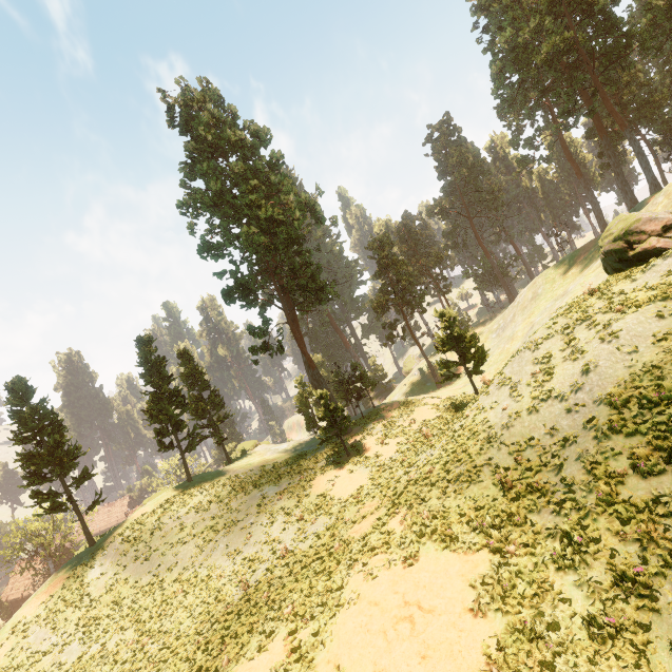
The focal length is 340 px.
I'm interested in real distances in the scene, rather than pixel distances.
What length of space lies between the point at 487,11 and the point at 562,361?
5439 cm

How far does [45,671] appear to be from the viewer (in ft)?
68.6

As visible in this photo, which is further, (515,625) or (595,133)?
(595,133)

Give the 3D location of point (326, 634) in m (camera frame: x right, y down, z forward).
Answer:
(-0.33, 10.22, 11.57)

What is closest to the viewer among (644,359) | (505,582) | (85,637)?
(505,582)

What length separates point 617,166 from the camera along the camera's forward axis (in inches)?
1644

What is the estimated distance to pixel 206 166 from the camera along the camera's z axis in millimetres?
34016

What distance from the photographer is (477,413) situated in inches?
720

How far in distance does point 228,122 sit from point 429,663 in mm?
44719

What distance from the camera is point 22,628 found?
24109 mm

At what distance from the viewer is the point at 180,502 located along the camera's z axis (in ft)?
104

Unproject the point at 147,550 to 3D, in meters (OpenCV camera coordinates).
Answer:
(-15.37, 17.41, 27.50)

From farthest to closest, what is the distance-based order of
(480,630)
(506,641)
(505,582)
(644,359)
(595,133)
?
(595,133)
(644,359)
(505,582)
(480,630)
(506,641)

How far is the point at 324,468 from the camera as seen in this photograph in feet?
93.5

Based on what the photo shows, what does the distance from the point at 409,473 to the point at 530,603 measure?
10.9 metres

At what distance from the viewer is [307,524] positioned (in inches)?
874

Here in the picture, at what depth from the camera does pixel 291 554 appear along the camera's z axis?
19.8 meters

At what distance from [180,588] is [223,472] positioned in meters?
14.7

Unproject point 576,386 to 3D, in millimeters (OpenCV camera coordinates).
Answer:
(9557, 2011, 13415)

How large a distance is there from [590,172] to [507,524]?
78620 millimetres

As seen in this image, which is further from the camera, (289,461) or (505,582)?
(289,461)

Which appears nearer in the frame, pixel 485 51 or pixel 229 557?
pixel 229 557

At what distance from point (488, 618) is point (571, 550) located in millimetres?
2886
